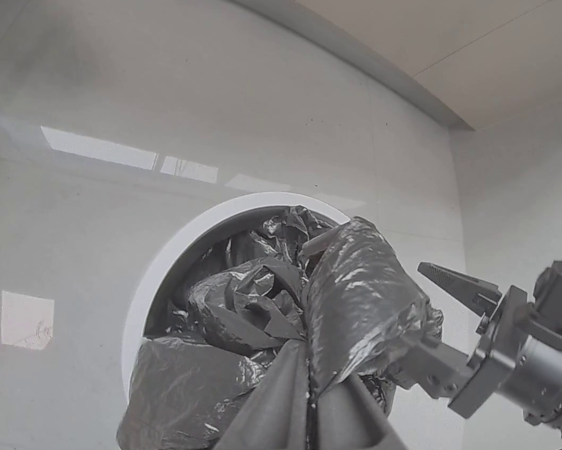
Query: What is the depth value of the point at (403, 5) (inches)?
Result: 16.3 in
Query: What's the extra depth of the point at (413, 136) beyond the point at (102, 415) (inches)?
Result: 18.7 in
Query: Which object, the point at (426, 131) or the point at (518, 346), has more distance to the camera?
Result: the point at (426, 131)
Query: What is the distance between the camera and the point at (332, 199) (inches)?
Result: 22.2 in
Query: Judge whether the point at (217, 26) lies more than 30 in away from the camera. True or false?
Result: false
